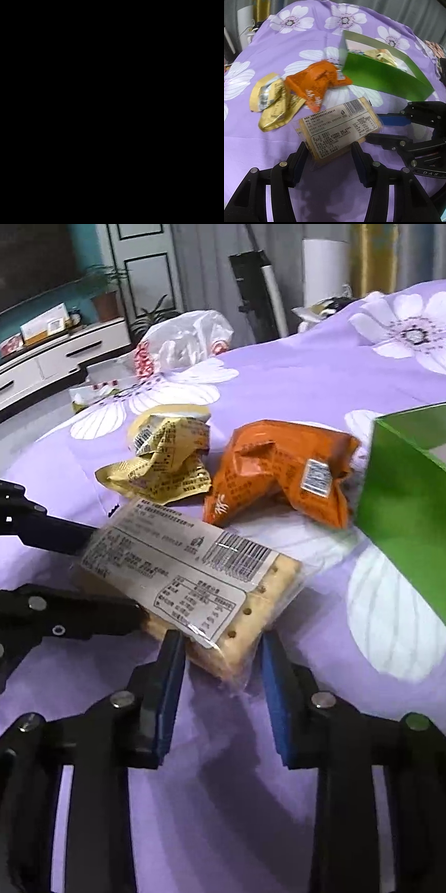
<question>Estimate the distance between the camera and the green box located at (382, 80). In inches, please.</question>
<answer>7.7 inches</answer>
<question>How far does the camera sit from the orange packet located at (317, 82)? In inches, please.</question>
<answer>5.6 inches</answer>
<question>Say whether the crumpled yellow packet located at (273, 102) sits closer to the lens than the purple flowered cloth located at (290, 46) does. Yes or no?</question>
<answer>yes</answer>
